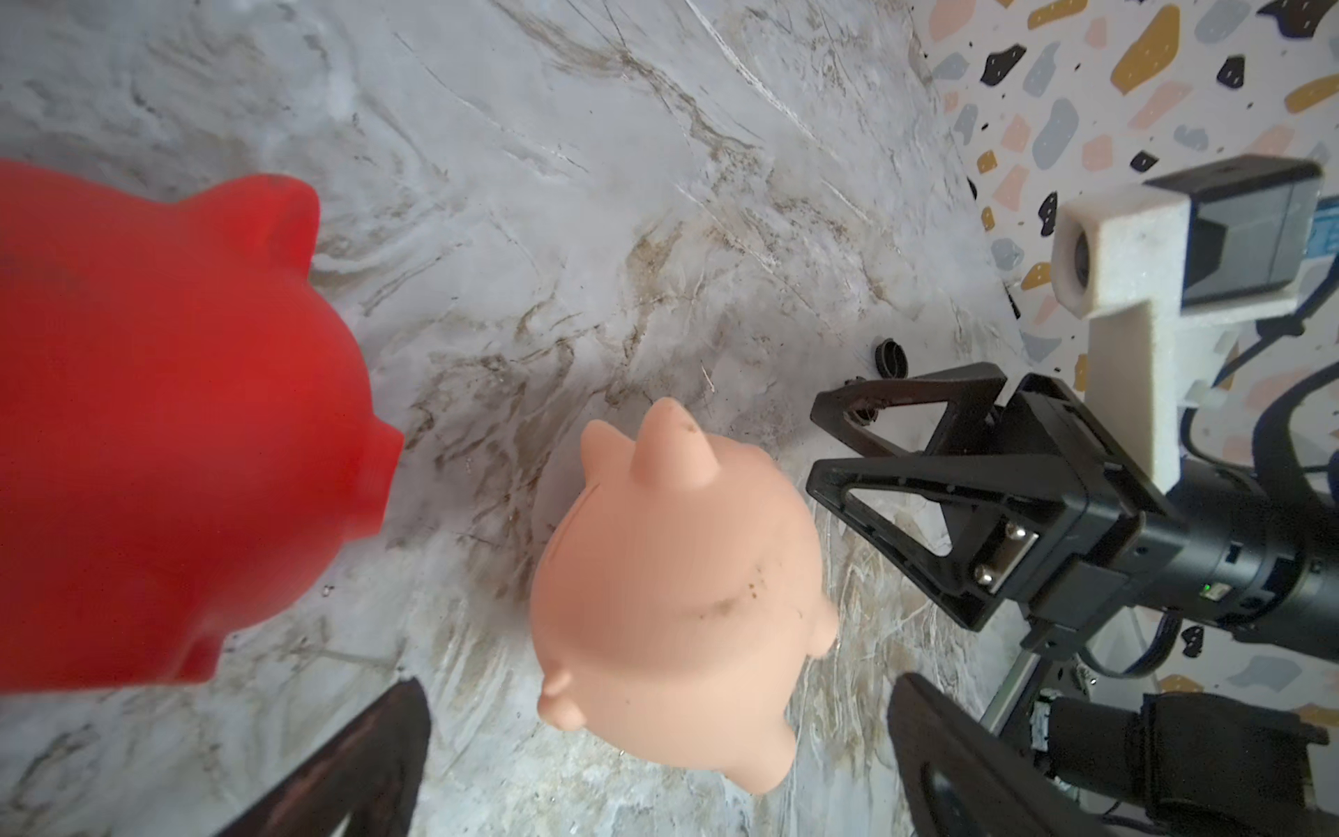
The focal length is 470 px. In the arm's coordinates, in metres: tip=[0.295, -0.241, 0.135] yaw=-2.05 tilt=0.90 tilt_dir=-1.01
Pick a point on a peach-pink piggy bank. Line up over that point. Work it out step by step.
Peach-pink piggy bank: pixel (681, 608)
Where the gripper would land: (572, 666)
Offset right in the picture ≈ 0.022 m
Offset up in the picture ≈ 0.015 m
Picture right, in the arm's axes = (cos(yaw), sin(yaw)) = (cos(-2.05), sin(-2.05)) = (-0.461, -0.887)
Picture up, in the arm's axes = (-sin(yaw), cos(yaw)) = (0.887, -0.461)
Move = offset right × picture right + offset up × picture up = 0.022 × (-0.461, -0.887) + 0.015 × (0.887, -0.461) = (0.003, -0.026) m
New position = tip + move = (0.295, -0.241) + (0.003, -0.026) = (0.298, -0.267) m
Length of the move = √(0.003² + (-0.026)²) = 0.026 m
Lined up already (within 0.02 m)? 0.026 ≥ 0.02, so no
